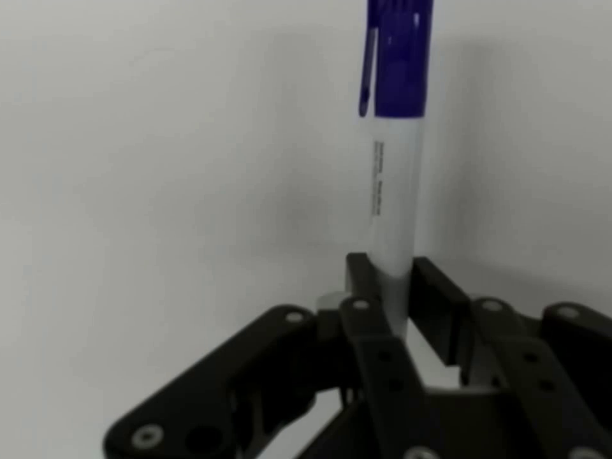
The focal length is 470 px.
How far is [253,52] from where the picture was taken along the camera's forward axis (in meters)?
0.19

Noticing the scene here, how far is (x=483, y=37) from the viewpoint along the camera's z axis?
175 mm

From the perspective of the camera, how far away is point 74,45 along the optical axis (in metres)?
0.20

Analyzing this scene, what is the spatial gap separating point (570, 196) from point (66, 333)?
0.824 feet

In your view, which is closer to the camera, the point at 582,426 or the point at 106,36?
the point at 582,426

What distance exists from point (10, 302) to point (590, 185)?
28.2 centimetres

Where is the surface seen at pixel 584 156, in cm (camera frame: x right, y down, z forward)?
(10.9, -2.8, 18.2)

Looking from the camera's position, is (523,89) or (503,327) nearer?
(503,327)

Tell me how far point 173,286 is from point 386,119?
0.14 m

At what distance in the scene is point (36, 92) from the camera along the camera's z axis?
0.21m

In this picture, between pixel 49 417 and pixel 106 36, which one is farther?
pixel 49 417

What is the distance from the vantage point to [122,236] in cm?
22.6

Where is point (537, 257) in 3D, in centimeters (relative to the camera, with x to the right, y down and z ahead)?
(9.8, 1.2, 19.7)

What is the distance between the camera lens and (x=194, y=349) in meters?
0.24

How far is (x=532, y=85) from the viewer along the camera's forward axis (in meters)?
0.18

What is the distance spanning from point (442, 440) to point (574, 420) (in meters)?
0.02

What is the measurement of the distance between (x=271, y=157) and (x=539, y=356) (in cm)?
13.5

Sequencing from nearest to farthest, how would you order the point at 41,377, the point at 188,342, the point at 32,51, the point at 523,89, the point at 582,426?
the point at 582,426 < the point at 523,89 < the point at 32,51 < the point at 188,342 < the point at 41,377

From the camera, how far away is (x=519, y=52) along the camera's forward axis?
174 millimetres

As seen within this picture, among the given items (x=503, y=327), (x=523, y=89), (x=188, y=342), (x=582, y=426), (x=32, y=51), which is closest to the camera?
(x=582, y=426)

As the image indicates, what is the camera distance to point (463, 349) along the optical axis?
0.364 feet

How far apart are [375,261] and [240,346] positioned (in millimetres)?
65

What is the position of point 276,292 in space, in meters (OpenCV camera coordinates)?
(-0.014, 0.030, 0.222)
